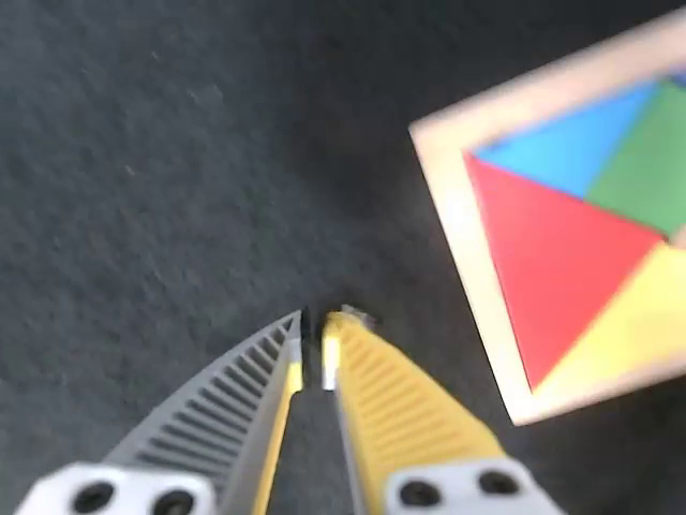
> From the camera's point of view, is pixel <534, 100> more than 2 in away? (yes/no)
yes
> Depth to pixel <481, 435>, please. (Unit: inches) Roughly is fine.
about 3 in
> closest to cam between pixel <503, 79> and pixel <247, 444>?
pixel <247, 444>
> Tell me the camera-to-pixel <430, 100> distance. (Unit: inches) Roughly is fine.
about 5 in
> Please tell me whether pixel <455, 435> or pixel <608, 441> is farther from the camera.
pixel <608, 441>
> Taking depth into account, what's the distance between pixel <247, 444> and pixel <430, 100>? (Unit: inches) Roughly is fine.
about 3 in
